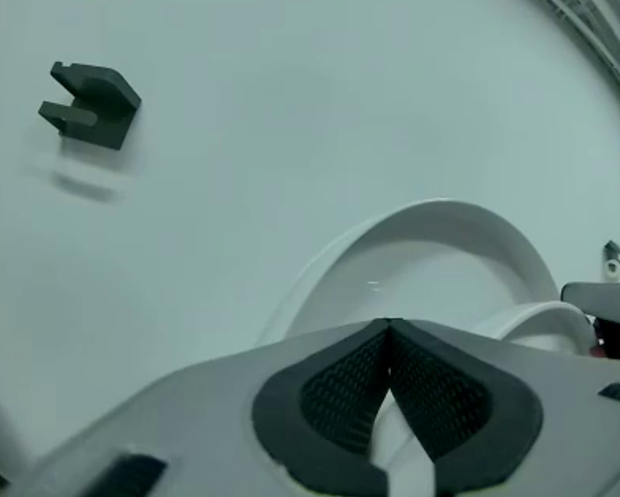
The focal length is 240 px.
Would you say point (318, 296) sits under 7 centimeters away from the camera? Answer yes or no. no
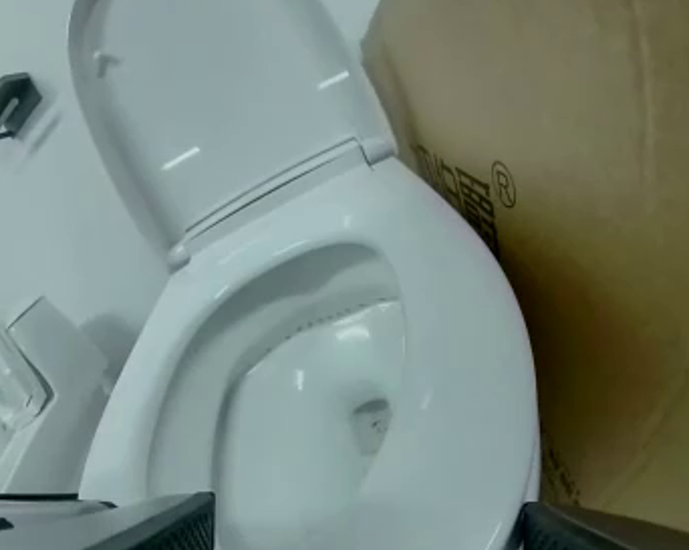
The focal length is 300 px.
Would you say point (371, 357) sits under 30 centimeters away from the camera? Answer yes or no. no
